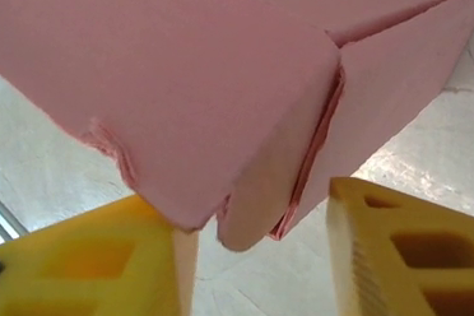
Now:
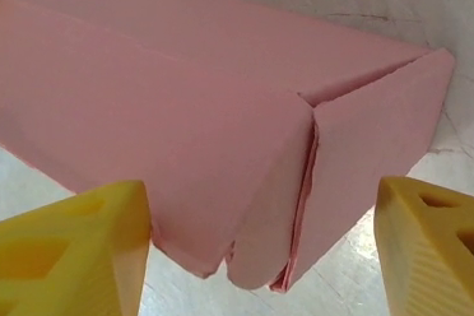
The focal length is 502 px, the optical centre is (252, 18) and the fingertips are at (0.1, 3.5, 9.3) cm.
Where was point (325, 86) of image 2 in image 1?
[353, 24]
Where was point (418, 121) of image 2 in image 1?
[440, 63]
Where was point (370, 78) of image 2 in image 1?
[399, 17]
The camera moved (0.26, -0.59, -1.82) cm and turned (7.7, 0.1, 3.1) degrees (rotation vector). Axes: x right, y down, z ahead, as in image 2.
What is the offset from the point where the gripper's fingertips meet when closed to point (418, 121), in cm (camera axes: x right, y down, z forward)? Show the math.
In image 1: (440, 63)
Lens distortion: small
Corrected for the turn = (440, 63) rotated by (-7.7, -0.1, -3.1) degrees = (447, 122)
Shift in x = 447 − 418 = 29 px
Pixels from centre = 447 − 252 = 195 px
Depth = (focal length × move right − pixels from centre × move ahead) / shift = (502 × 0.26 − 195 × (-1.82)) / 29 = (130.52 − (-354.9)) / 29 = 485.42 / 29 = 16.7 cm
Right of the camera = (x − centre x) × depth / focal length = (418 − 252) × 16.7 / 502 = 5.5 cm
Down from the camera = (y − centre y) × depth / focal length = (121 − 18) × 16.7 / 502 = 3.4 cm
Offset = (right, down, depth) − fingertips = (5.5, 3.4, 16.7) − (0.1, 3.5, 9.3) = (5.4, -0.1, 7.4) cm
If I closed now, would that point be between the fingertips? no
